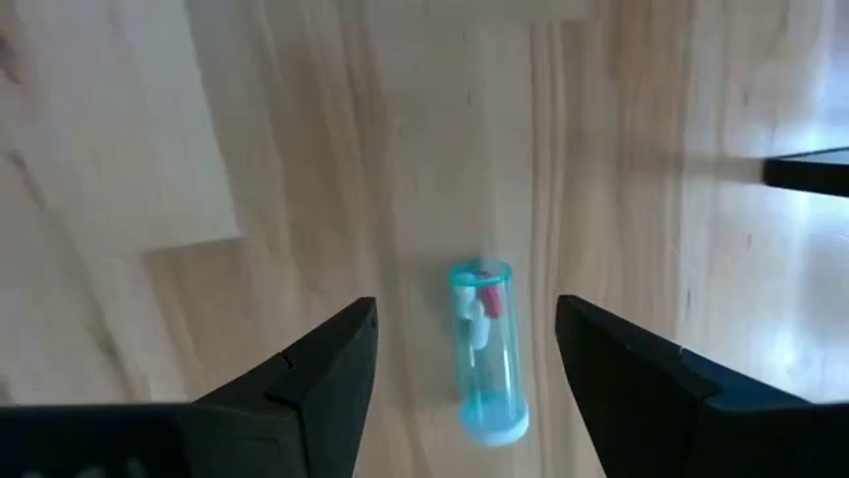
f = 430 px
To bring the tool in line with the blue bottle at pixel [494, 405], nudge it right.
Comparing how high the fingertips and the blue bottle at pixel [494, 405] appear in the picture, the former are higher.
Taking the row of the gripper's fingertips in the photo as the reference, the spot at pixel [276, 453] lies below it.
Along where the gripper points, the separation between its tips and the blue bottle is 4.2 cm.
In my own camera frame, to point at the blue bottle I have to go down.
